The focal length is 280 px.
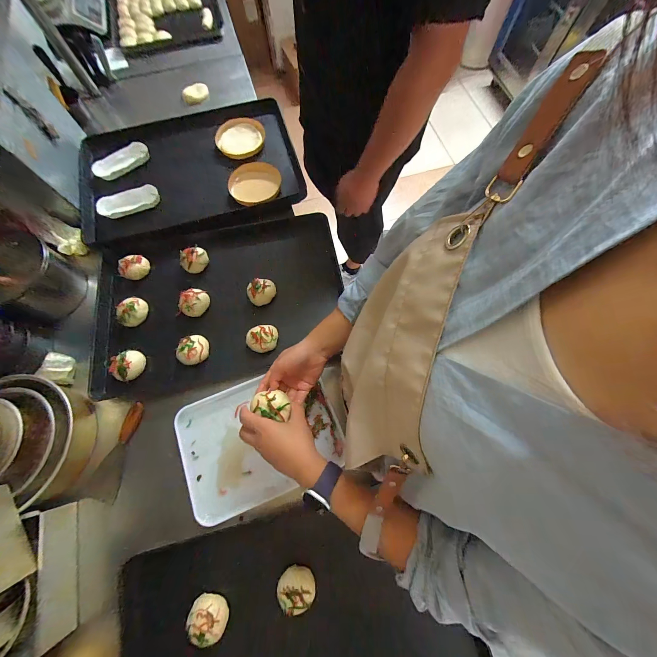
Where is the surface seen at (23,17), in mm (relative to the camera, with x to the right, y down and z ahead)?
(-885, -901, 820)

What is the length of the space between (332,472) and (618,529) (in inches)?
11.28

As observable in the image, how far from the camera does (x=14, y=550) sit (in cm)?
46.1

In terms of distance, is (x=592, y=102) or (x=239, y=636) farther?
(x=239, y=636)

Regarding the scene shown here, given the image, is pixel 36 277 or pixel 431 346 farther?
pixel 36 277

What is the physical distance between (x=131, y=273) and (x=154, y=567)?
0.633 metres

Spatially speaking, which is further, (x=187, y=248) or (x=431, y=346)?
(x=187, y=248)

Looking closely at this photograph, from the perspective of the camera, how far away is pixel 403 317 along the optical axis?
24.7cm

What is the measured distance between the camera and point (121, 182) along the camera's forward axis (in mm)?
827

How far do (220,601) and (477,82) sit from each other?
300.2 centimetres

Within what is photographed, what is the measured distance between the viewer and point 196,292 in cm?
67.9

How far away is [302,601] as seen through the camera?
477mm

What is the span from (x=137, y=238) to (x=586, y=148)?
2.738ft

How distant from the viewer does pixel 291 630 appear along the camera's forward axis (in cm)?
54.3

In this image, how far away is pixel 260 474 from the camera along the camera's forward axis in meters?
0.579

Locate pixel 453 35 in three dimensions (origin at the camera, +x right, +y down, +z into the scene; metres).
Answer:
(0.193, -0.453, 0.437)

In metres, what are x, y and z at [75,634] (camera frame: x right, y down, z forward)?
(-0.459, 0.555, 0.513)

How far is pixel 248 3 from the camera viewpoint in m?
1.803

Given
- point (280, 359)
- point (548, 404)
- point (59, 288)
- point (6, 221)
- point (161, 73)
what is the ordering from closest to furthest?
point (548, 404) → point (280, 359) → point (6, 221) → point (59, 288) → point (161, 73)

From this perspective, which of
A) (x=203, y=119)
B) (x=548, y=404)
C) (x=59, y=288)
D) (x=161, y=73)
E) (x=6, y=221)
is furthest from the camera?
(x=161, y=73)

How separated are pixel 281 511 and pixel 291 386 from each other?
10.13 inches

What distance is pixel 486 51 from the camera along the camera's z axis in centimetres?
190.9

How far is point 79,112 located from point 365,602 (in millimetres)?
1639
